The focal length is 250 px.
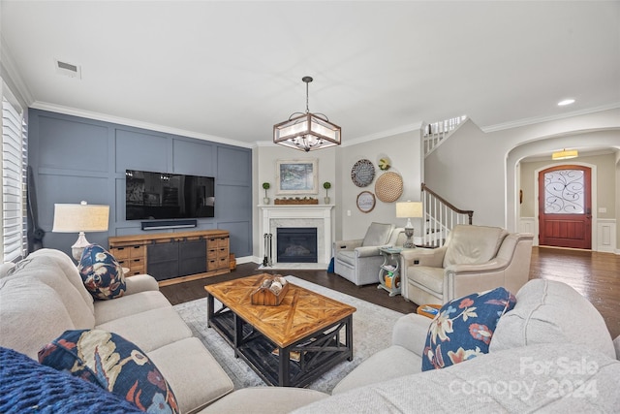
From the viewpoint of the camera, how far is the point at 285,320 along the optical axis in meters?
1.62

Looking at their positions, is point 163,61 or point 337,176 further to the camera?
point 337,176

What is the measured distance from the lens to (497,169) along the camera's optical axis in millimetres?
4340

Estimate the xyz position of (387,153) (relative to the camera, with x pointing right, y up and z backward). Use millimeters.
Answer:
(1433, 979, -4555)

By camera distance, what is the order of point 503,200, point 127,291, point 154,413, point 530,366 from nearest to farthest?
point 530,366, point 154,413, point 127,291, point 503,200

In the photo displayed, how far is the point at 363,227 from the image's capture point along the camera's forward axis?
4.96 metres

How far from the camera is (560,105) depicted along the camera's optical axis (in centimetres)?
330

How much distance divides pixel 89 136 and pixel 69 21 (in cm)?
227

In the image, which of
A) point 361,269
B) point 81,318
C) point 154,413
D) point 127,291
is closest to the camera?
point 154,413

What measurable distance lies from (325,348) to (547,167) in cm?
812

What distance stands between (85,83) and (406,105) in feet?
12.4

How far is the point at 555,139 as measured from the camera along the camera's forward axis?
4.35m

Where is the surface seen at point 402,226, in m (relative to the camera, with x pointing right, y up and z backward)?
(1.64, -0.34, -4.39)

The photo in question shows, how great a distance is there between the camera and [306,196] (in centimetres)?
509

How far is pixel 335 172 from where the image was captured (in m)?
5.08

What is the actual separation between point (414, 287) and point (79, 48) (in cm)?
397

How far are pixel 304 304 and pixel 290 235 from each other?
3.23m

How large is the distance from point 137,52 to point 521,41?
3224mm

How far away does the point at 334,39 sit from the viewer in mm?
1980

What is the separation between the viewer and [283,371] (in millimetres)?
1422

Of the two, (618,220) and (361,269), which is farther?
(618,220)

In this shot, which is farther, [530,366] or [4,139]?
[4,139]

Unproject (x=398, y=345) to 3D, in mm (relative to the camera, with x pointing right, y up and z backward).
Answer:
(488, -763, -1366)
